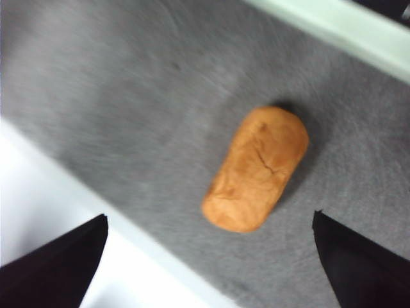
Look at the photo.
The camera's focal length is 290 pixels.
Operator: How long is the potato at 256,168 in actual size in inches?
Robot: About 3.5 inches
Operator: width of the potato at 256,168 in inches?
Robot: About 1.7 inches
